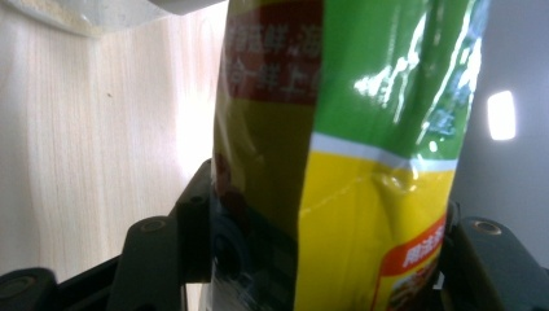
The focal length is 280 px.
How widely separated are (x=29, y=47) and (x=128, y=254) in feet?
0.51

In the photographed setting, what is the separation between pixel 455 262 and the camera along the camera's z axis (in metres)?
0.07

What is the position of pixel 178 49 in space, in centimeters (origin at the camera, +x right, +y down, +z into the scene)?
(-9.5, -10.5, 27.9)

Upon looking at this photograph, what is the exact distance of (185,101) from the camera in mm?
287

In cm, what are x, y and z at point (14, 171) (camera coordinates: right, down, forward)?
(-13.1, 0.8, 14.1)

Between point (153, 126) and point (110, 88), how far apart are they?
4.8 cm

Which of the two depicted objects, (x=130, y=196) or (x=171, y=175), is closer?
(x=130, y=196)

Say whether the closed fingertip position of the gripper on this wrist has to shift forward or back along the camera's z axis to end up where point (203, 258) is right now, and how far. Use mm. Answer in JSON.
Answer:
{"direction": "back", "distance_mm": 35}

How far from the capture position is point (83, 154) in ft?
0.58

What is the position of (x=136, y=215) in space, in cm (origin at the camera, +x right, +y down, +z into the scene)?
(-10.6, 4.6, 21.6)

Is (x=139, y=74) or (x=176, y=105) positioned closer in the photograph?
(x=139, y=74)

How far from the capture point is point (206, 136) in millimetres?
322

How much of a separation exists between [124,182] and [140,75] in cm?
8.7

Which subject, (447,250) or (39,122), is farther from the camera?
(39,122)

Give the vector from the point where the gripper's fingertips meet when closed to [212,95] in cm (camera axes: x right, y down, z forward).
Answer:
(-8.3, -8.0, 23.0)

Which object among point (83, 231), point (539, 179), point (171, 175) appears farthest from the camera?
point (539, 179)

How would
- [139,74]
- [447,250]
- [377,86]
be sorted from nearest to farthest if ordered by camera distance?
[377,86] < [447,250] < [139,74]

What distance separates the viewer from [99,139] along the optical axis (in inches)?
7.41

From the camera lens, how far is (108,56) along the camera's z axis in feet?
0.65

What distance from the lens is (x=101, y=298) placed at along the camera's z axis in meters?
0.06

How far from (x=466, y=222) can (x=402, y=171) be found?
0.03 m

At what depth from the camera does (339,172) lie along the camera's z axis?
0.05m

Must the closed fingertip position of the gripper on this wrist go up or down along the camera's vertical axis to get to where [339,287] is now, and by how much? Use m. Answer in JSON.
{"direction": "down", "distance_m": 0.021}

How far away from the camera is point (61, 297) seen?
0.06 meters

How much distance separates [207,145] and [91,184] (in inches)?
6.02

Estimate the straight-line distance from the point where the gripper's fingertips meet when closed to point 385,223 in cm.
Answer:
5.7

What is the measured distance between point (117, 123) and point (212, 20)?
0.21 m
